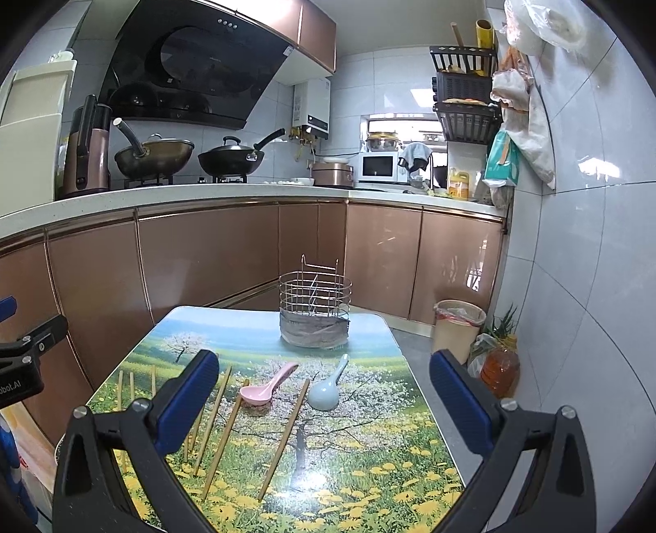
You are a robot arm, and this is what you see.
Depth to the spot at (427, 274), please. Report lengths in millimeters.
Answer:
Roughly 1276 mm
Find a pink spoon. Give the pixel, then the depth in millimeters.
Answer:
(269, 388), 388 mm
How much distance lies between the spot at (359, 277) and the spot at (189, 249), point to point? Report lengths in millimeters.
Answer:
Roughly 1047 mm
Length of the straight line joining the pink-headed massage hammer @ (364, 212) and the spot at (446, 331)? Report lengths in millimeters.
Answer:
No pink-headed massage hammer in view
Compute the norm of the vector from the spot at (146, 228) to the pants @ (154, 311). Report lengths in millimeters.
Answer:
Not in the image
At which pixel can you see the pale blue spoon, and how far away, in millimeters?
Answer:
(326, 390), 377 mm
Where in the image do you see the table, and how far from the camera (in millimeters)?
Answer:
(369, 328), 605 mm
